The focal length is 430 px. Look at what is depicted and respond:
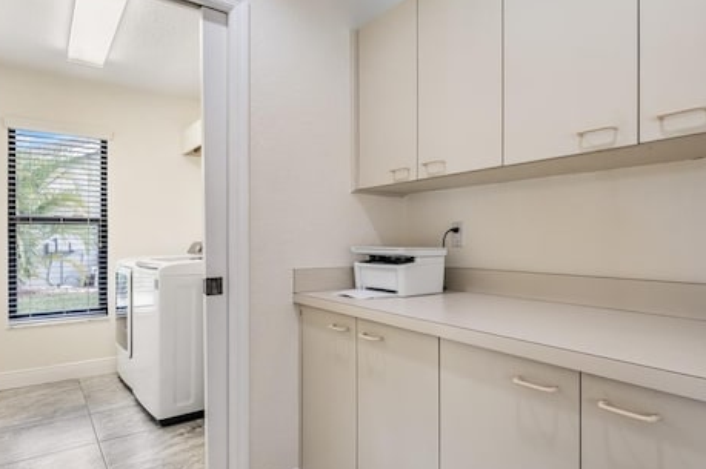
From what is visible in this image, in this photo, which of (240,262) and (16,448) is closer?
(240,262)

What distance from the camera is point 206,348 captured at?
5.76 ft

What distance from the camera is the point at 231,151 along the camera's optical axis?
5.77ft

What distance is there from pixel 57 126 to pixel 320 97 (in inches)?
113

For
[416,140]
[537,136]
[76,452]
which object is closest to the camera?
[537,136]

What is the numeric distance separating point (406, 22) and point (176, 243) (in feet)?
10.5

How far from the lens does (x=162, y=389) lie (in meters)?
2.73

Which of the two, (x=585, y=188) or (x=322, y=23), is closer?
(x=585, y=188)

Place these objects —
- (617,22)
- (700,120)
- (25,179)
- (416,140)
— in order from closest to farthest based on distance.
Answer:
(700,120) → (617,22) → (416,140) → (25,179)

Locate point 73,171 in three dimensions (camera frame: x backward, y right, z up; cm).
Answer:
(-384, -230, 53)

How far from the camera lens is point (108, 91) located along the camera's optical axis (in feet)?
13.0

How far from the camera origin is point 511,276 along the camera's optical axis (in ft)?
5.56

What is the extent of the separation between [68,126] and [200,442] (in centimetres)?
284

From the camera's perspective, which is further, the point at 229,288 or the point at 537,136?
the point at 229,288

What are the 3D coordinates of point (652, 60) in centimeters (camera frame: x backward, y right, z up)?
(-100, 75, 44)

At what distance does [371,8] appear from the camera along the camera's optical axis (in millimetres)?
2165

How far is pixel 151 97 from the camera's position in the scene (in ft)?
13.6

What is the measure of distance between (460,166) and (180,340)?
2.11m

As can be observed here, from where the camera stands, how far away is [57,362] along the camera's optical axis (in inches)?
147

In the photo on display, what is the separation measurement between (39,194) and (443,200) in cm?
340

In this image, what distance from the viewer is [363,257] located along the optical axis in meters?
2.04

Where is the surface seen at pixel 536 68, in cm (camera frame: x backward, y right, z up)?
(-127, 57, 52)

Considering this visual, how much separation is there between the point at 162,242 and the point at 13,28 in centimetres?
185
